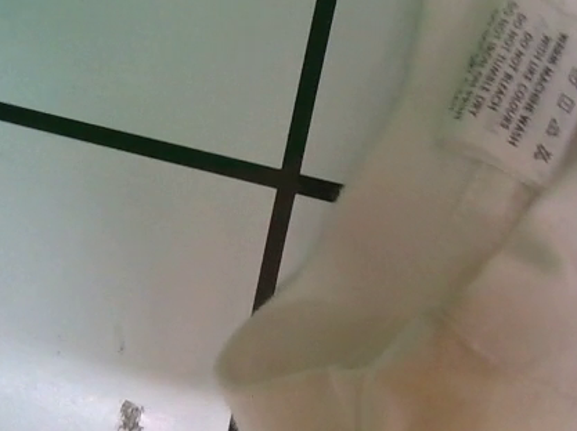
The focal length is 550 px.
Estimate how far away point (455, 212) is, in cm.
10.0
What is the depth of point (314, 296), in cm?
10.8
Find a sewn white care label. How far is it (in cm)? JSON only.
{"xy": [523, 84], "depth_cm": 9.7}
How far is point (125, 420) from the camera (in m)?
0.123
